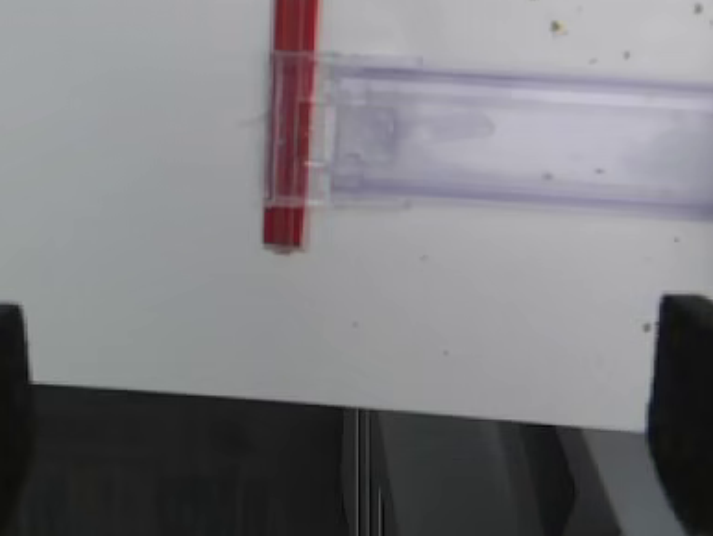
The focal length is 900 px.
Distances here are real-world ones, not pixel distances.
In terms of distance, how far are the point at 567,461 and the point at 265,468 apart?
62.4cm

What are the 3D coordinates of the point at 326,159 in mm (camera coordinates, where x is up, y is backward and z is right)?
(27, -225, -8)

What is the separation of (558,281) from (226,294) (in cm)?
8.8

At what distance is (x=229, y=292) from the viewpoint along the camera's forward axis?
0.243 meters

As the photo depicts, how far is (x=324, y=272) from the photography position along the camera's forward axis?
0.240 m

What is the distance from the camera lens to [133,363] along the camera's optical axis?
9.96 inches

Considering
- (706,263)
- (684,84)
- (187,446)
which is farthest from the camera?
(187,446)

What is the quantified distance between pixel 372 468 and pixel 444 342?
0.558 meters

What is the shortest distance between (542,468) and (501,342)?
0.369m

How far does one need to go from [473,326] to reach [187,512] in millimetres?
989

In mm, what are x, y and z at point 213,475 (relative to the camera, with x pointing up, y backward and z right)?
(-249, -1136, -174)

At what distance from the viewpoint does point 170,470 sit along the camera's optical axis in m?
1.135

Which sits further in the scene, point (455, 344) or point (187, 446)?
point (187, 446)

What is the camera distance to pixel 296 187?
0.229 metres

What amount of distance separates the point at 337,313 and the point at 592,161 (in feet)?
0.253

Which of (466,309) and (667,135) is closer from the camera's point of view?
(667,135)

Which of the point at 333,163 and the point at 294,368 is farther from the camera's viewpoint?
the point at 294,368

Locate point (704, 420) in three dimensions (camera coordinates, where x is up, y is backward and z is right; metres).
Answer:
(-0.015, -0.095, 0.035)

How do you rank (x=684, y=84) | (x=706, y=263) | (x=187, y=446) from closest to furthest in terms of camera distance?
1. (x=684, y=84)
2. (x=706, y=263)
3. (x=187, y=446)

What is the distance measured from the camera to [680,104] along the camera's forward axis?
0.719ft

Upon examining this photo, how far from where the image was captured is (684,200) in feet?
0.754

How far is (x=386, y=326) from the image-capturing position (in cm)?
24.7

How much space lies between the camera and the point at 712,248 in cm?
23.7
